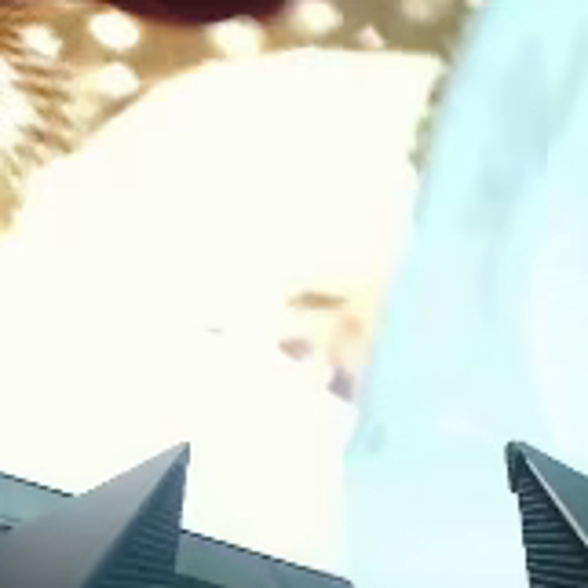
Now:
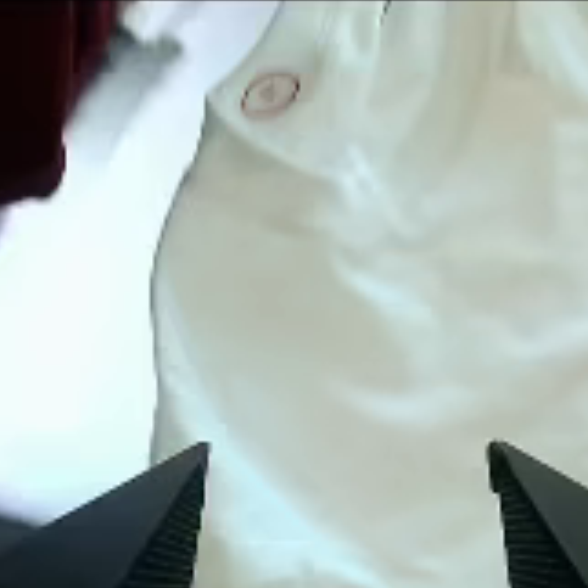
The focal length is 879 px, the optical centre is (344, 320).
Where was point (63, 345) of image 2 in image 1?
[244, 196]
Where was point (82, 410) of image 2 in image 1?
[263, 280]
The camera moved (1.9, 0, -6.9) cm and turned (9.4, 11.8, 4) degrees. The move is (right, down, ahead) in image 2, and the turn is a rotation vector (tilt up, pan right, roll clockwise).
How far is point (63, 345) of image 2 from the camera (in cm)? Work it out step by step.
Match in image 1: (244, 196)
Lens distortion: small
With the camera's turn undone = (244, 196) rotated by (-9.4, -11.8, -4) degrees = (51, 353)
Shift in x = 51 - 63 = -12 px
Pixels from centre = 51 - 344 = -293 px
Depth = (focal length × move right - pixels from centre × move ahead) / shift = (879 × 1.9 - (-293) × (-6.9)) / (-12) = (1670.1 - 2021.7) / (-12) = -351.6 / (-12) = 29.3 cm
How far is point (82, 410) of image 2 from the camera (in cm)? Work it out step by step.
Match in image 1: (263, 280)
Lens distortion: small
With the camera's turn undone = (263, 280) rotated by (-9.4, -11.8, -4) degrees = (75, 439)
Shift in y = 439 - 410 = 29 px
Pixels from centre = 439 - 320 = 119 px
Depth = (focal length × move down - pixels from centre × move ahead) / shift = (879 × 0 - 119 × (-6.9)) / 29 = (0 - (-821.1)) / 29 = 821.1 / 29 = 28.3 cm
